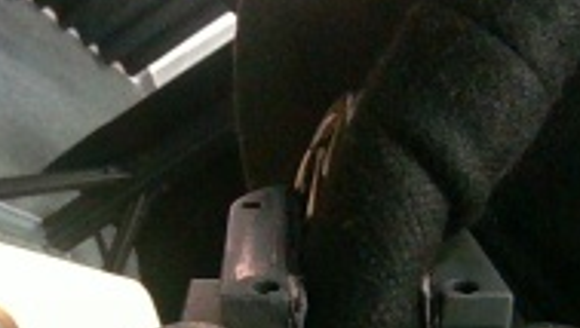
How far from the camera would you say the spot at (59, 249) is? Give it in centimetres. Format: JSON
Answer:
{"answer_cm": 166.6}
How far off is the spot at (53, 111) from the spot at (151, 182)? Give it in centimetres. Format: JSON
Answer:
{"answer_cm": 63.7}
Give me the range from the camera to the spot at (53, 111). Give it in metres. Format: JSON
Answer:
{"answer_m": 2.047}
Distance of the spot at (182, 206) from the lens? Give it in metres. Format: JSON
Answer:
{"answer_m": 1.648}
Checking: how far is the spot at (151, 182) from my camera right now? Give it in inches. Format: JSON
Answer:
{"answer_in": 62.6}
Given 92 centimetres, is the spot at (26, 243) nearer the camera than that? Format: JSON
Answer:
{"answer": false}
